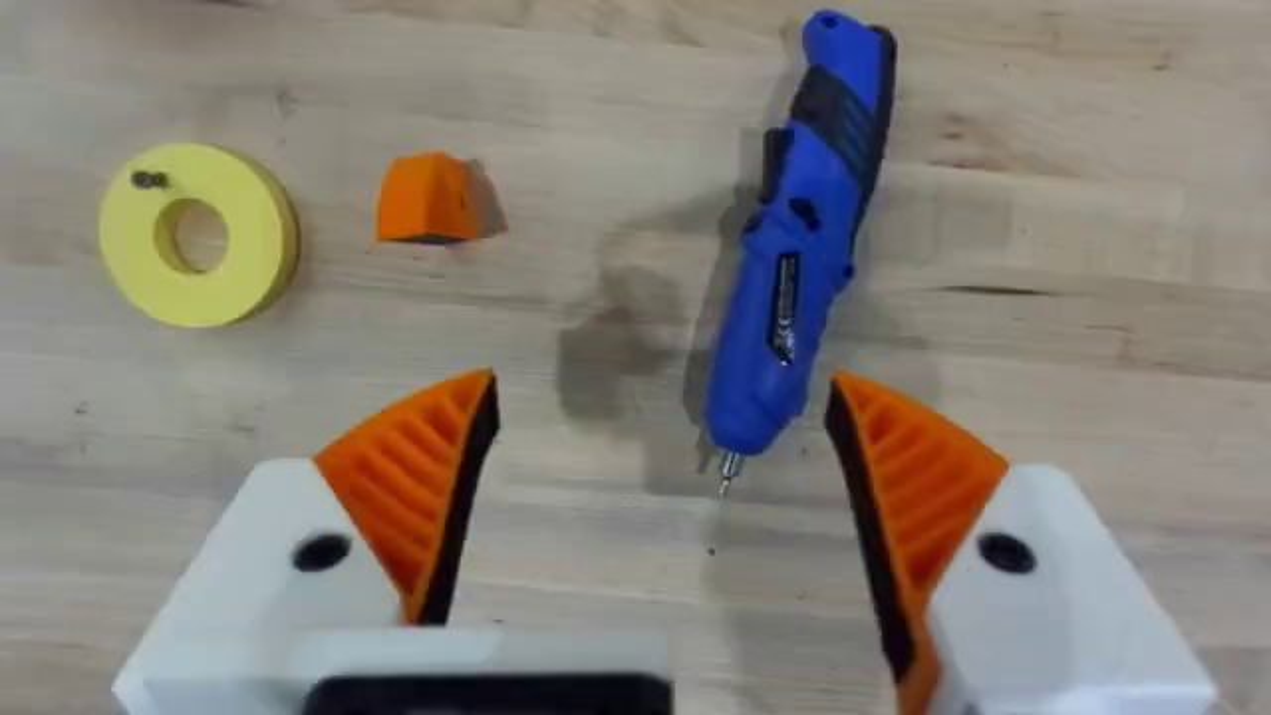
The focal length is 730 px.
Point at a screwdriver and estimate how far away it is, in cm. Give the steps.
Pixel: (823, 151)
Opposite edges: (743, 244), (853, 272)
Size in the image = √((853 - 743)² + (272 - 244)²) = 114 px
Actual size ≈ 5.4 cm
Depth = focal length × actual size / size in the image = 730 × 5.4 / 114 = 34.6 cm
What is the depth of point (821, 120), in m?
0.321
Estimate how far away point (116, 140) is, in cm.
36.0
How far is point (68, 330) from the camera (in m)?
0.371
